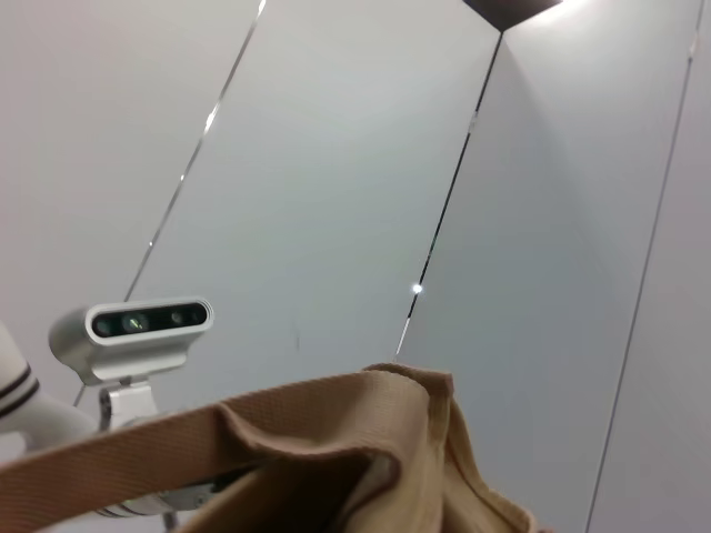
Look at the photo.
What depth does the camera see the stand at (x=131, y=402) at in metres? Tell me briefly. Answer: From where the picture was taken, the stand at (x=131, y=402) is about 0.396 metres away.
What depth does the camera see the point at (x=162, y=242) at in metres? Tell me briefly. Answer: From where the picture was taken, the point at (x=162, y=242) is about 0.868 metres away.
What depth does the camera see the point at (x=537, y=132) at in metres? Tell me briefly. Answer: From where the picture was taken, the point at (x=537, y=132) is about 1.029 metres away.
What depth does the camera see the point at (x=391, y=17) at in metres? Tell me briefly. Answer: From where the picture was taken, the point at (x=391, y=17) is about 1.078 metres away.
What depth does the camera see the point at (x=247, y=234) at in metres? Tell me briefly. Answer: From where the picture was taken, the point at (x=247, y=234) is about 0.928 metres away.
What depth does the camera see the point at (x=440, y=160) at in metres? Tell me briefly. Answer: From where the picture was taken, the point at (x=440, y=160) is about 1.111 metres away.
